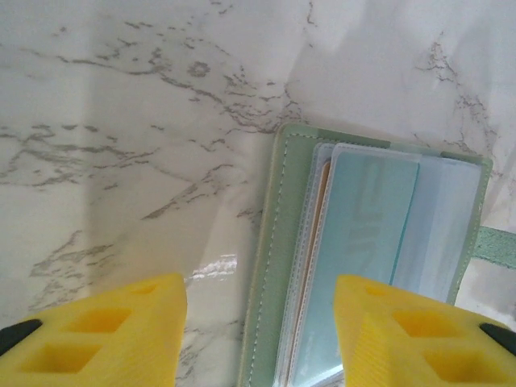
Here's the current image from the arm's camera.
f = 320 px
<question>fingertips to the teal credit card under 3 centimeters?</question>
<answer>No</answer>
